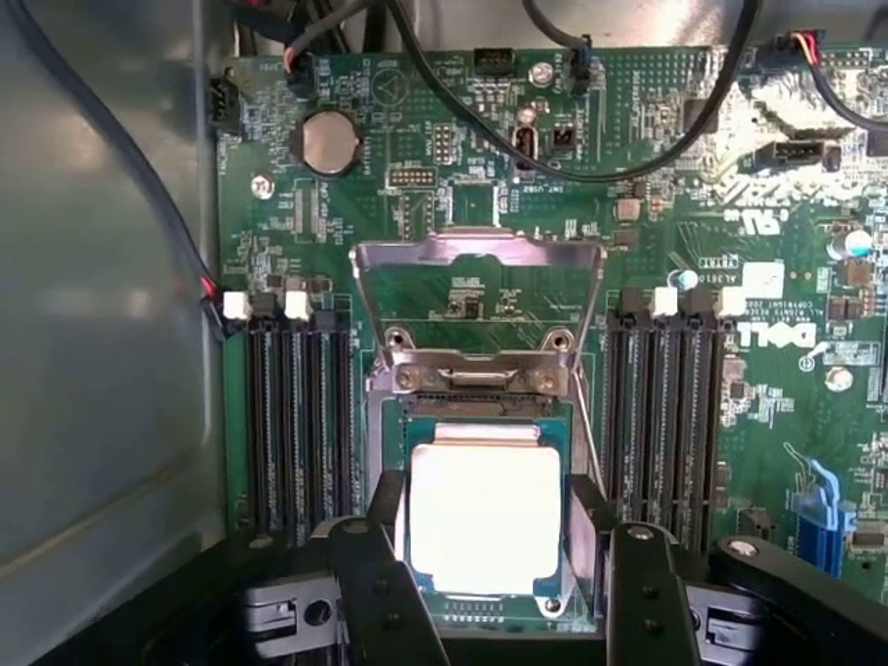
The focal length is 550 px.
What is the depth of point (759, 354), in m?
0.184
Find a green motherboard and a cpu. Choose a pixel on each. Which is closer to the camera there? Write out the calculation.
Green motherboard: pixel (458, 181), depth ≈ 18.6 cm
Cpu: pixel (486, 516), depth ≈ 14.1 cm
Comparison: 14.1 < 18.6
Answer: cpu
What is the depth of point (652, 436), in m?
0.187
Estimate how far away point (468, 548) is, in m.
0.141
